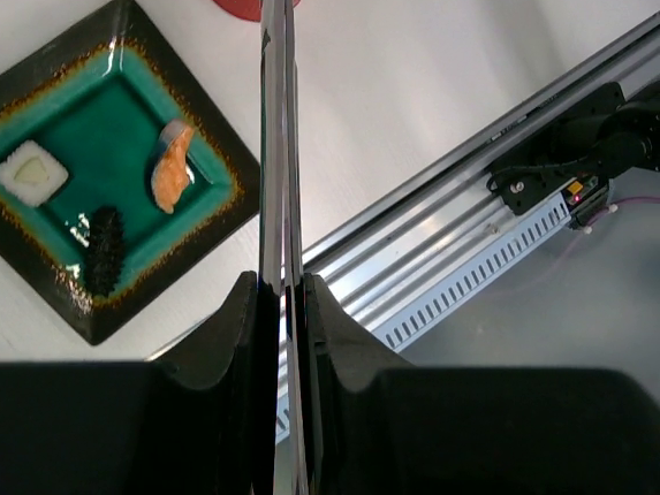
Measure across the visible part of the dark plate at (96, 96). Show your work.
Actual size ≈ 20.4 cm
Edge pixels: (12, 68), (177, 278)
Size in pixels = √((177 - 12)² + (278 - 68)²) = 267 px
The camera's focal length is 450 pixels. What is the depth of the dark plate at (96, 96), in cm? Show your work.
Depth = focal length · actual size / size in pixels = 450 · 20.4 / 267 = 34.4 cm
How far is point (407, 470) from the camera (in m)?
0.042
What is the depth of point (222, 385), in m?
0.065
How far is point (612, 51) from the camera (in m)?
0.528
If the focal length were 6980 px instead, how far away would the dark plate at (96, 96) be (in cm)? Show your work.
Depth = focal length · actual size / size in pixels = 6980 · 20.4 / 267 = 533.3 cm
